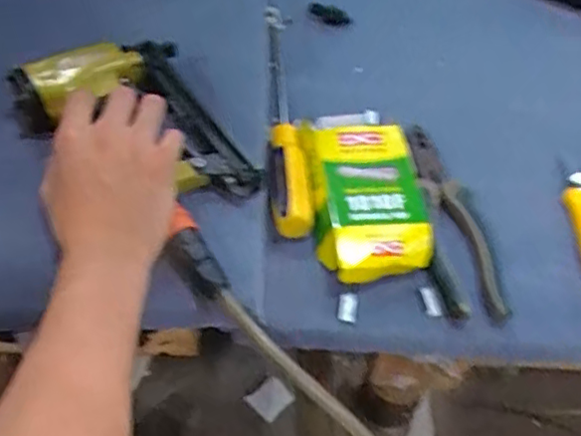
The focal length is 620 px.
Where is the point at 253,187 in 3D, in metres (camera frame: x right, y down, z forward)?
(-0.030, -0.024, 0.492)

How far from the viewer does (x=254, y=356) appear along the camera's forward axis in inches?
48.06

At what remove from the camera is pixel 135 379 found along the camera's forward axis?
1.211m

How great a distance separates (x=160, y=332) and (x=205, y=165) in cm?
14.0

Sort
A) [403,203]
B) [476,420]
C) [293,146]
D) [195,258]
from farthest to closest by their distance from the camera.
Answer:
[476,420] → [293,146] → [403,203] → [195,258]

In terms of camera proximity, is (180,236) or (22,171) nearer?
(180,236)

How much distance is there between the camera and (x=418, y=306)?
46.5 cm

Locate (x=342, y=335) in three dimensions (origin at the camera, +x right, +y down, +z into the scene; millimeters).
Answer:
(38, 86, 451)

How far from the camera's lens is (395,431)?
707 millimetres

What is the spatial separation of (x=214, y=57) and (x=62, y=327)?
473 mm

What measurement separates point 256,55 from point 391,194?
1.459ft

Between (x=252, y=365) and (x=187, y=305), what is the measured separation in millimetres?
831

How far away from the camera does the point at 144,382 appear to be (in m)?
1.212

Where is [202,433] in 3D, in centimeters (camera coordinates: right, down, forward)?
(-17.0, 41.5, 119.2)

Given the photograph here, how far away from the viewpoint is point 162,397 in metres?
1.193

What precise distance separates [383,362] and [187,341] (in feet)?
0.574

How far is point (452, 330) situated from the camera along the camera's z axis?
454 mm

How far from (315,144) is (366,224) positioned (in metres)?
0.106

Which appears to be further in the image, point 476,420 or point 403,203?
point 476,420

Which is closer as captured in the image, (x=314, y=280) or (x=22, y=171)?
(x=314, y=280)

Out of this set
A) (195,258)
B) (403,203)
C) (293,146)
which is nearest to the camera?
(195,258)

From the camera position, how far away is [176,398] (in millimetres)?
1190

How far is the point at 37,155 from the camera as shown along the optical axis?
557 millimetres
